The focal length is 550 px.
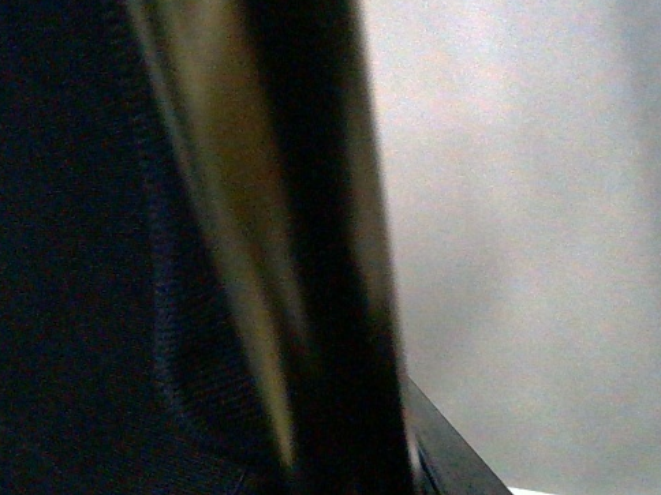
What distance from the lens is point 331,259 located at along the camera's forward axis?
11.2 cm

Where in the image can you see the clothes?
[30, 258]

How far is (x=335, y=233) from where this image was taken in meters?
0.114

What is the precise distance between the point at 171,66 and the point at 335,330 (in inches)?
2.64

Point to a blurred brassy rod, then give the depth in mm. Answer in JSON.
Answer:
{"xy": [247, 258], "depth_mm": 110}

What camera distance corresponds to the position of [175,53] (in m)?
0.116

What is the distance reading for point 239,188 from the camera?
113 mm

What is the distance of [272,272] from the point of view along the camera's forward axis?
0.356 feet

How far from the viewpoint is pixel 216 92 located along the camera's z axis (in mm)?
114

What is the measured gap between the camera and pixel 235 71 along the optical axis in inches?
4.47

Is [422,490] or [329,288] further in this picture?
[329,288]

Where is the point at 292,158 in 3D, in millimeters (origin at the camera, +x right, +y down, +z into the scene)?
(-8, -19, 114)

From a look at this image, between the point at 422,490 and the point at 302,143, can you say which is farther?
the point at 302,143

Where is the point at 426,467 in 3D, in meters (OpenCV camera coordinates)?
(0.013, 0.030, 0.074)

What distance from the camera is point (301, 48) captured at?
118 mm

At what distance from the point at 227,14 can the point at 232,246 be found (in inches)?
1.92
